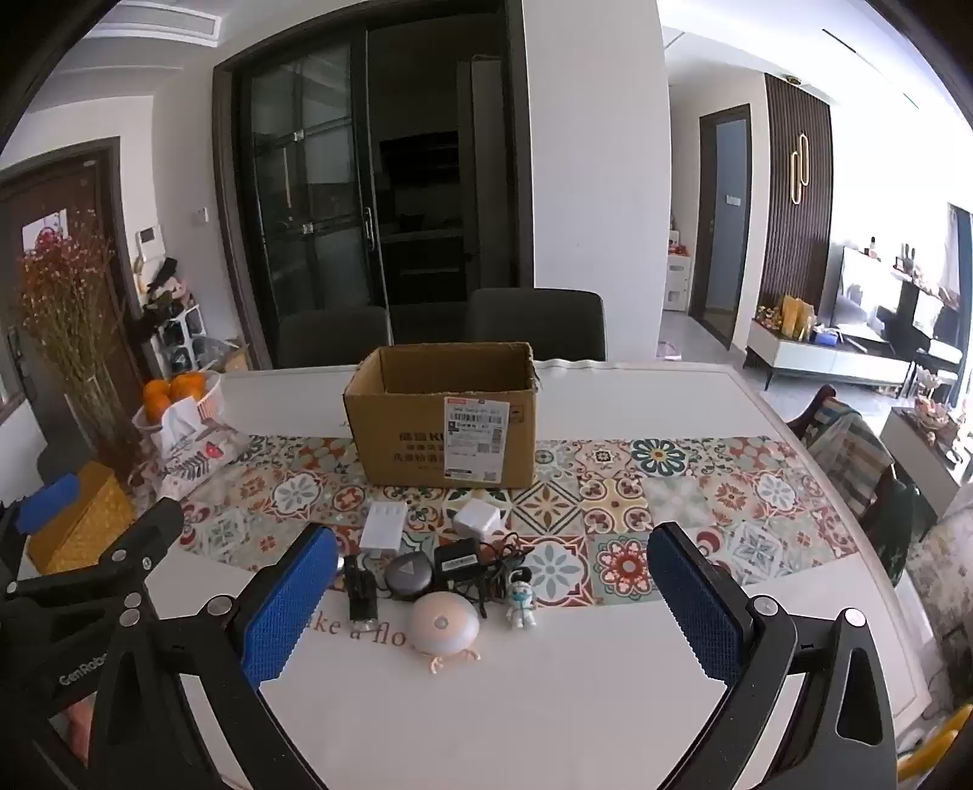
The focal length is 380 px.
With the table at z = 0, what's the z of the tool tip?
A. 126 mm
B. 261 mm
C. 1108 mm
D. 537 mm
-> B. 261 mm
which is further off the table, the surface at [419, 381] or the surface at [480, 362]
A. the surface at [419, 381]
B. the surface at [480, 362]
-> B. the surface at [480, 362]
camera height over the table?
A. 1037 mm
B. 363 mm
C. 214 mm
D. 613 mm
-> B. 363 mm
